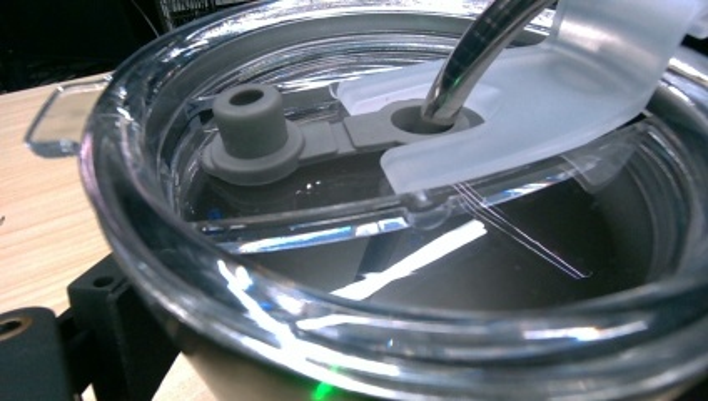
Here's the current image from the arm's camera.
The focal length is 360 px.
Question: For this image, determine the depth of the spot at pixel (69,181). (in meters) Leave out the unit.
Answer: 0.282

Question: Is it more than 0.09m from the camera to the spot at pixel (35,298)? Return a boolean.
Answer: true

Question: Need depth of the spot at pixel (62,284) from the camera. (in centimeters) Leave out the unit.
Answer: 21.4

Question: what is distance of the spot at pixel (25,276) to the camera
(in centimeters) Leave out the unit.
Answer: 21.8

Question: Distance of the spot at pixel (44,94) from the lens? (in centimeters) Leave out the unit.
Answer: 37.9

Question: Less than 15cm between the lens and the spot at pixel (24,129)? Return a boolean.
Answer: false

